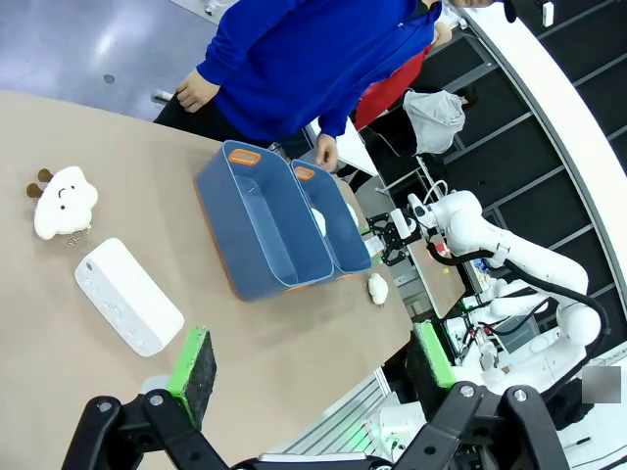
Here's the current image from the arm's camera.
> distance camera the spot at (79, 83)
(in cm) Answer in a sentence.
The depth of the spot at (79, 83) is 143.4 cm.
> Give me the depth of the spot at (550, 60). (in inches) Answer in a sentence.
The spot at (550, 60) appears at a camera distance of 136.9 in.
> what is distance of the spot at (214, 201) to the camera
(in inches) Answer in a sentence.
The z-distance from the camera to the spot at (214, 201) is 23.0 in.
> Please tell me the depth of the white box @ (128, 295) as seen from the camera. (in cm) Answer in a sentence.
Measured from the camera, the white box @ (128, 295) is 33.9 cm away.
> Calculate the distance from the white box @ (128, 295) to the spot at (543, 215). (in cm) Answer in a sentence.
Between the white box @ (128, 295) and the spot at (543, 215), the distance is 487.1 cm.
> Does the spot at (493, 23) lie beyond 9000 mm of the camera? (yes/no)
no
